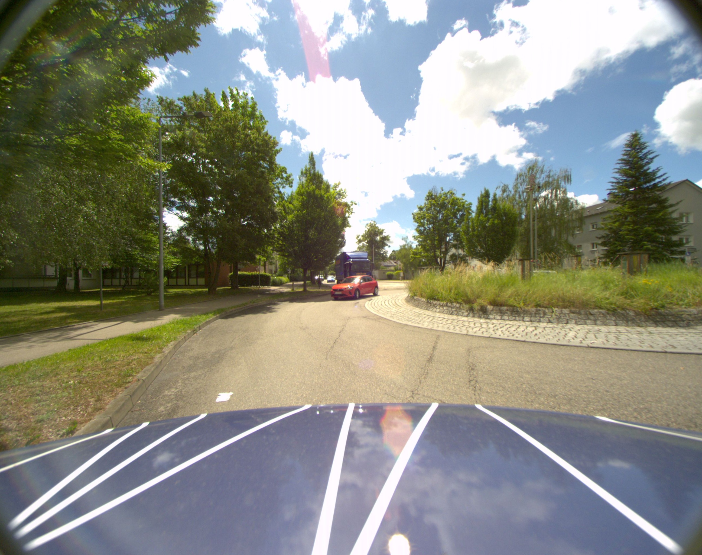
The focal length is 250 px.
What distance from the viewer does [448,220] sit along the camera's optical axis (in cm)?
3896

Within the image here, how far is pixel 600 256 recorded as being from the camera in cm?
2845

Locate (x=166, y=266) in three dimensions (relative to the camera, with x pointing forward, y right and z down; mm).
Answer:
(24712, -18601, -1409)

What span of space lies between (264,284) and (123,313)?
748 inches

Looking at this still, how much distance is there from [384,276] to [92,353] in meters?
69.7

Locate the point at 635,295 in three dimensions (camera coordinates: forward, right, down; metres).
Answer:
(6.93, 7.97, 0.42)

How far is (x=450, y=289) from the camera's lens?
10.2 m

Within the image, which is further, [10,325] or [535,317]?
[10,325]

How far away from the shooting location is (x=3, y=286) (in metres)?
20.2

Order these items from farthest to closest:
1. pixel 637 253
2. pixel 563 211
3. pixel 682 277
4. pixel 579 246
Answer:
1. pixel 579 246
2. pixel 563 211
3. pixel 637 253
4. pixel 682 277

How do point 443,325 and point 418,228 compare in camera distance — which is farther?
point 418,228

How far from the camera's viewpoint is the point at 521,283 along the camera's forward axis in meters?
8.80

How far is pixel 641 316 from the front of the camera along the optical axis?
243 inches

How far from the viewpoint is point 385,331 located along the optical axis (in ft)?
25.7

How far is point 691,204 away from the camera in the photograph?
29818 mm

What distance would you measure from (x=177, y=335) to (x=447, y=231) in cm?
3930

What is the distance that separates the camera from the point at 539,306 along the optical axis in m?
7.30

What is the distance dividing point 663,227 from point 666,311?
29.9 metres

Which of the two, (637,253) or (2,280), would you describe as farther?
(637,253)

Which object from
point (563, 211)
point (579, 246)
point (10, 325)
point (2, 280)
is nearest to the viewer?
point (10, 325)

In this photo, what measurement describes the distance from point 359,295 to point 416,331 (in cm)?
799

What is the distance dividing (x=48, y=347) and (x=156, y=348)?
2633 mm

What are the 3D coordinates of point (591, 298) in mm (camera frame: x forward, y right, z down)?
(7292, 7079, 532)
